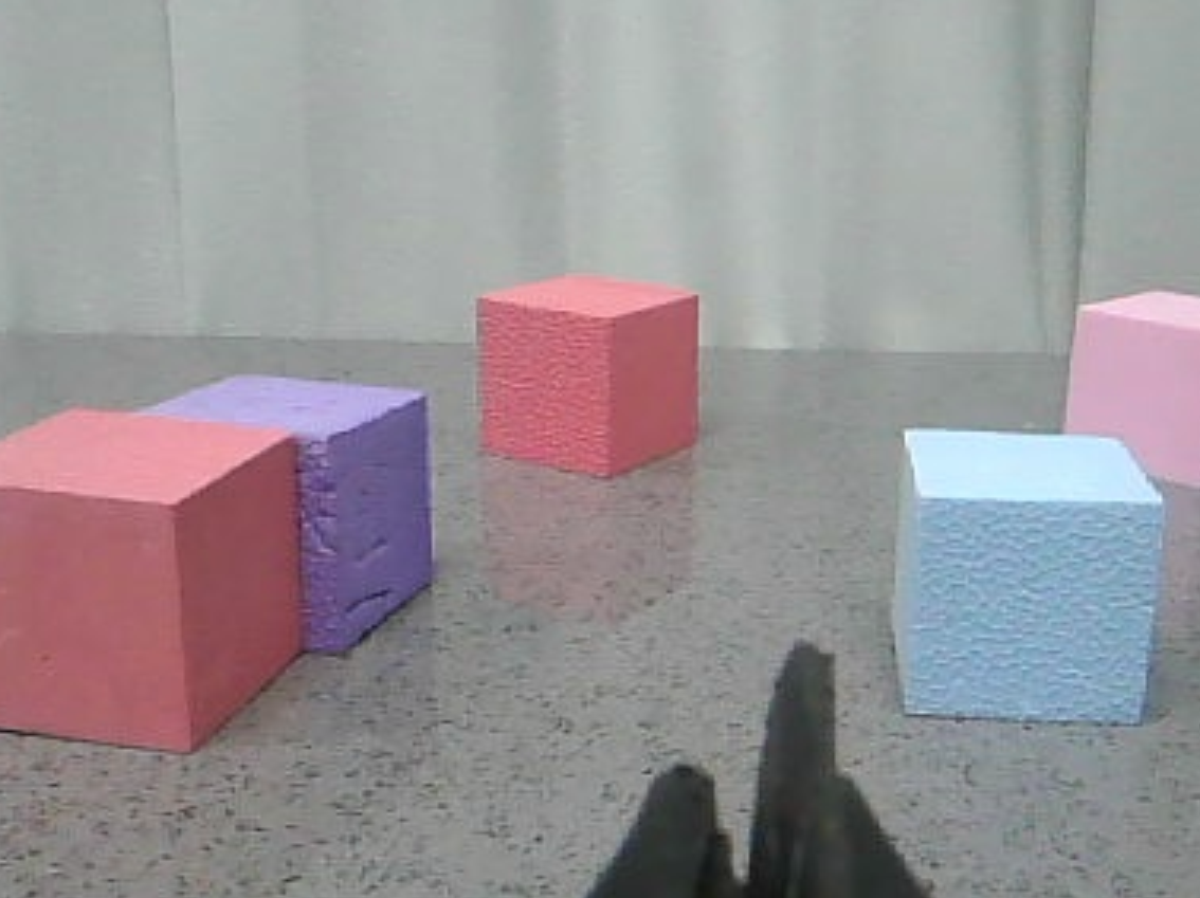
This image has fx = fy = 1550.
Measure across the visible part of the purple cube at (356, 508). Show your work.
True size ≈ 7.6 cm
Edge pixels: (267, 375), (414, 594)
Size in pixels = √((414 - 267)² + (594 - 375)²) = 264 px
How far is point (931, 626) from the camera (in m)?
0.385
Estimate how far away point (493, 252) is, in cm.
77.9
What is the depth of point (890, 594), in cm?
47.2
